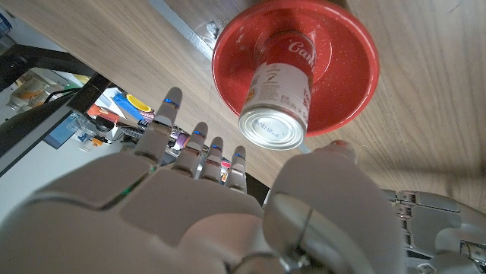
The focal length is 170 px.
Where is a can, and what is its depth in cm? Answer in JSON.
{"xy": [282, 96], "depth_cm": 13.6}
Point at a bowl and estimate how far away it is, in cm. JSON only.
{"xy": [351, 68], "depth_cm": 16.6}
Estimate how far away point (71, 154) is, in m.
1.570
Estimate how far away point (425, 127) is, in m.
0.226
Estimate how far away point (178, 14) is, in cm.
20.2
